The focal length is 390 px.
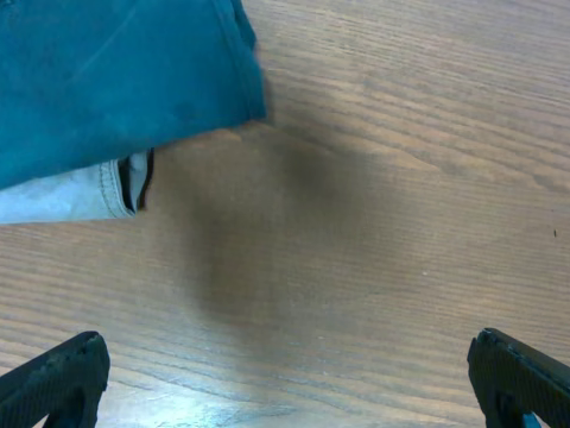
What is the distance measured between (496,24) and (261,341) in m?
0.354

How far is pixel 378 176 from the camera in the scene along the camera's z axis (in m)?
0.299

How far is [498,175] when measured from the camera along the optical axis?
12.19 inches

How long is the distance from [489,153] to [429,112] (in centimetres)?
6.0

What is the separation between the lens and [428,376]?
0.850 ft

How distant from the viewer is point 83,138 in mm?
220

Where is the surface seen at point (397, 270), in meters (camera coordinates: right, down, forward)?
(0.081, 0.041, 0.279)

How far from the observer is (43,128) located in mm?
217

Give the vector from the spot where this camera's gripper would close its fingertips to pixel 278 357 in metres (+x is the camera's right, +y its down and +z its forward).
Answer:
(-0.005, 0.060, 0.158)

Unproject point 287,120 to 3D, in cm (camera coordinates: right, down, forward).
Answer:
(0.2, -7.4, 30.6)

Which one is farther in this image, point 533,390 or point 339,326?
point 339,326

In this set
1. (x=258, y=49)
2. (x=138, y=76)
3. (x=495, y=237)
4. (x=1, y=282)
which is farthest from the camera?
(x=258, y=49)

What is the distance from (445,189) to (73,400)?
28.4 centimetres

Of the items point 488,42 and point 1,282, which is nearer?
point 1,282

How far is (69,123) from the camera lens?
21.8cm

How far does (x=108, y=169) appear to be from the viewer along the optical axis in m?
0.239

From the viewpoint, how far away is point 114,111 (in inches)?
8.71

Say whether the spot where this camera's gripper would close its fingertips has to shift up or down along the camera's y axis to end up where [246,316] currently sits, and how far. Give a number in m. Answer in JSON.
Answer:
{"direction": "down", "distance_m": 0.035}

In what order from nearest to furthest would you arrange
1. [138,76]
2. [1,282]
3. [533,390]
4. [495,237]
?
[533,390], [138,76], [1,282], [495,237]

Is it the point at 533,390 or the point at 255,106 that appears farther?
the point at 255,106

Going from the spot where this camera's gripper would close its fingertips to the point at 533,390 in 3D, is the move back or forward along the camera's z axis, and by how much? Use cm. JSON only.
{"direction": "back", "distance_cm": 2.5}

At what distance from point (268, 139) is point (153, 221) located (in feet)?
0.345

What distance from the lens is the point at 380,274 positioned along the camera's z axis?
27.7 cm

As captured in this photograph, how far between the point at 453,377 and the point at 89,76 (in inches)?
11.79

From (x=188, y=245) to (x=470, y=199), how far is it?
8.61 inches

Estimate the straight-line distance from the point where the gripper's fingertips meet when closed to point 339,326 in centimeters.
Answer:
17.7

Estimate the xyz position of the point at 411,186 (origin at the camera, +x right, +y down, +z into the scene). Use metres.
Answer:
(0.099, -0.022, 0.299)
